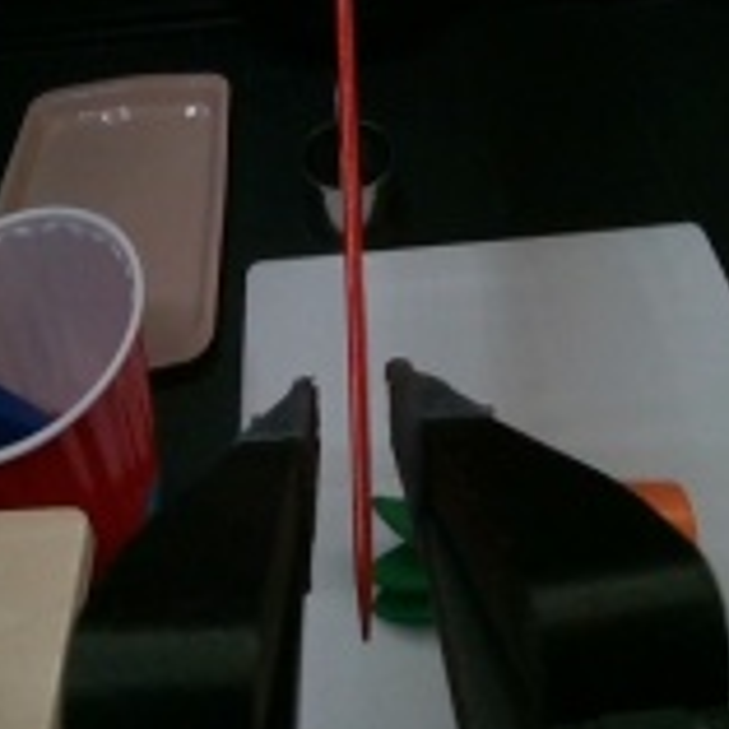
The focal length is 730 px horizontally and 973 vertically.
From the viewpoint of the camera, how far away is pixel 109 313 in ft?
1.000

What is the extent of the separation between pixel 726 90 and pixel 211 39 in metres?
0.390

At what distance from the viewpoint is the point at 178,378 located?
39.0 centimetres

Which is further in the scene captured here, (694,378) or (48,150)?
(48,150)

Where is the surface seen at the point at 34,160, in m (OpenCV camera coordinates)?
(-0.227, -0.105, 0.486)

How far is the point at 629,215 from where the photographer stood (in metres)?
0.447

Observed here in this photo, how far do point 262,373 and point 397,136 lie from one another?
0.596 feet

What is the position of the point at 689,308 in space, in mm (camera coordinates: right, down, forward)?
(178, -23, 404)

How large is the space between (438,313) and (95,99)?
28.9cm

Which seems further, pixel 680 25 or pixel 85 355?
pixel 680 25

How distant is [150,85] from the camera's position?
51.7 centimetres

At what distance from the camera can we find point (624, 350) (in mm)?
388

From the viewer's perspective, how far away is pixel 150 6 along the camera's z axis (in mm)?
586

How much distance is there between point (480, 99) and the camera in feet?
1.697

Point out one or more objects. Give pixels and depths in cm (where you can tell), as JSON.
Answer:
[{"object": "knife", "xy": [341, 16]}, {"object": "pink tray", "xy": [132, 178], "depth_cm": 47.8}]

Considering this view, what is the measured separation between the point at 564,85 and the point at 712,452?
0.250 metres

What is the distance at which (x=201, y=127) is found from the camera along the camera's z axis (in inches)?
19.84

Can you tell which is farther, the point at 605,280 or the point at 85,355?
the point at 605,280
